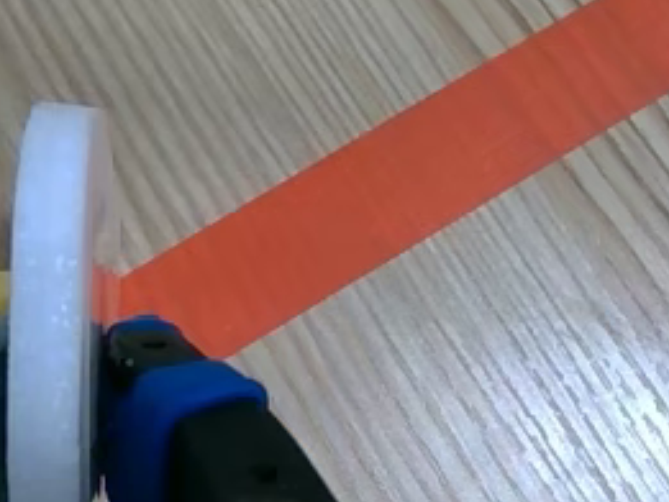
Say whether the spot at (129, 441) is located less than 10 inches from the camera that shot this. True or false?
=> True.
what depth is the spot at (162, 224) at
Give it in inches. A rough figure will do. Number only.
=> 6
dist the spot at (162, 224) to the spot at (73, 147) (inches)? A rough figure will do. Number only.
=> 3
